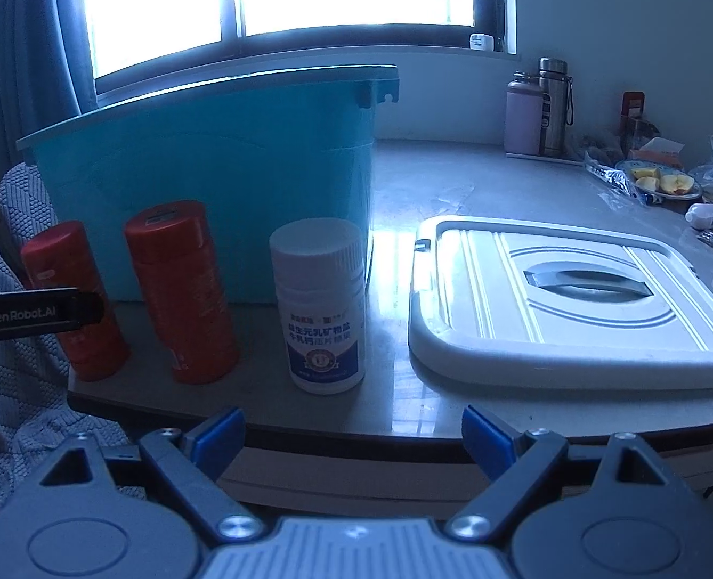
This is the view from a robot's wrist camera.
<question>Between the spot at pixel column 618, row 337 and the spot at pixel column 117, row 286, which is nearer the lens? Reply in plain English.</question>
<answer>Comparing how far the spot at pixel column 117, row 286 and the spot at pixel column 618, row 337 are from the camera, the nearer is the spot at pixel column 618, row 337.</answer>
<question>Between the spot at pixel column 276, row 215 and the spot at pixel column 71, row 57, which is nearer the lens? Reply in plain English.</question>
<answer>Comparing how far the spot at pixel column 71, row 57 and the spot at pixel column 276, row 215 are from the camera, the nearer is the spot at pixel column 276, row 215.</answer>
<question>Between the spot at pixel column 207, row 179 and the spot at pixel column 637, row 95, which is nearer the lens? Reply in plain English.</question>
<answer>Comparing how far the spot at pixel column 637, row 95 and the spot at pixel column 207, row 179 are from the camera, the nearer is the spot at pixel column 207, row 179.</answer>
